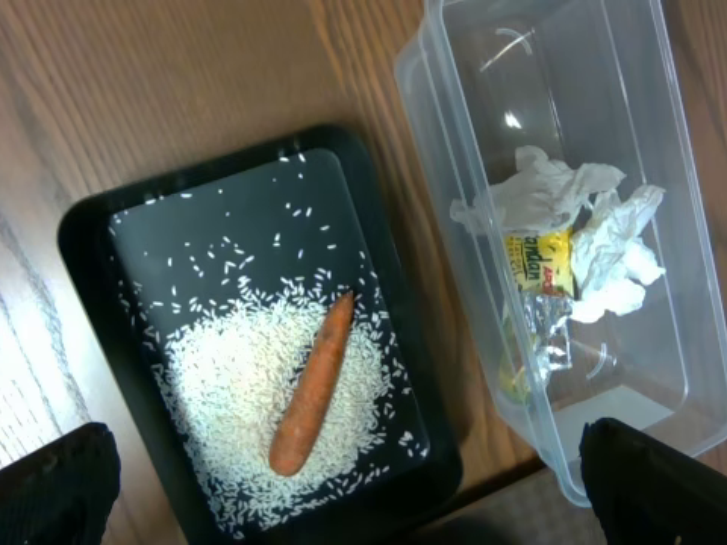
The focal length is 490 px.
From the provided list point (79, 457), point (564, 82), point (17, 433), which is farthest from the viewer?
point (564, 82)

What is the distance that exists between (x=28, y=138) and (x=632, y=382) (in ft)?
1.52

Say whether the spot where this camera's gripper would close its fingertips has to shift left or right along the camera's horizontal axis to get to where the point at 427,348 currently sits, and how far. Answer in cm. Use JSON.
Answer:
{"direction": "right", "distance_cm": 5.2}

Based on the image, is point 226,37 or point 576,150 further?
point 576,150

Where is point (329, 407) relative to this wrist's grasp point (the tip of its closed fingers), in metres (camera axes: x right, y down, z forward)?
(-0.021, 0.065, 0.262)

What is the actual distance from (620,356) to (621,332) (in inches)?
0.94

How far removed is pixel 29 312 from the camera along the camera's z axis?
30.5 cm

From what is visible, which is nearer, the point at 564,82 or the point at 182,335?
the point at 182,335

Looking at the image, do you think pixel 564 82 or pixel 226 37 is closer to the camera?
pixel 226 37

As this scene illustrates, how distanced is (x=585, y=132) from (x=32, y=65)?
0.37 meters

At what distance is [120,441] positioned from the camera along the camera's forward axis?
32.8 cm

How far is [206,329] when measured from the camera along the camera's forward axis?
0.33 meters

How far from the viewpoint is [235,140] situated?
32.3 centimetres

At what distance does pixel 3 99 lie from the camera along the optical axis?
0.29 m

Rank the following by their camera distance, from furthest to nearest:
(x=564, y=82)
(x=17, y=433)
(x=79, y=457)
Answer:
(x=564, y=82)
(x=17, y=433)
(x=79, y=457)

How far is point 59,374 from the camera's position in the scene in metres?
0.31

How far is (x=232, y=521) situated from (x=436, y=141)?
0.30 meters

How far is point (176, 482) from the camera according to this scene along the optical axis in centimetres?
32.8

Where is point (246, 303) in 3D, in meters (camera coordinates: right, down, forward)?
(-0.081, 0.021, 0.335)

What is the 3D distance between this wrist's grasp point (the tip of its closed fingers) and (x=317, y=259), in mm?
253

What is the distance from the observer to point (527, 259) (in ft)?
1.23

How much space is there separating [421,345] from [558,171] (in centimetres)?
15.4

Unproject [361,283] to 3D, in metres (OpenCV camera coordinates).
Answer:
(-0.002, 0.008, 0.353)

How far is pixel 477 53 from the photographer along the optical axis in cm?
35.7

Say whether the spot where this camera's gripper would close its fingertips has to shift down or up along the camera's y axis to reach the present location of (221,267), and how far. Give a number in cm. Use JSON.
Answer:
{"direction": "up", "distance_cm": 3.7}

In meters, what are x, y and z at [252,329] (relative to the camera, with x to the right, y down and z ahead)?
(-0.077, 0.039, 0.337)

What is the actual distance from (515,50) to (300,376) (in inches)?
11.16
